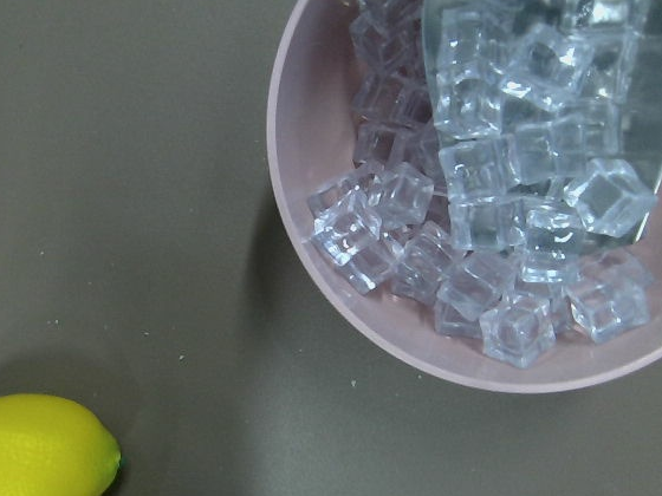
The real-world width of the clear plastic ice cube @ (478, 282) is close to 2.2 cm.
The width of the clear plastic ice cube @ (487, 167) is 2.8 cm.
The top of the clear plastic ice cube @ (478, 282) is 7.7 cm above the tabletop.
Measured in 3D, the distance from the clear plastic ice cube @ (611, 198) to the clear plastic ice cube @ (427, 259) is 7.6 cm.
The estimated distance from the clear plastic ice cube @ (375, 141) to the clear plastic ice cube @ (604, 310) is 13.1 cm.
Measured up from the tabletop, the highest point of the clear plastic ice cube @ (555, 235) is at 8.5 cm.
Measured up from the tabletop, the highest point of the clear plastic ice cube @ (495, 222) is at 8.3 cm.
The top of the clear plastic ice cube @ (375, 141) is 3.9 cm above the tabletop.
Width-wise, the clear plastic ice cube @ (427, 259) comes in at 2.1 cm.
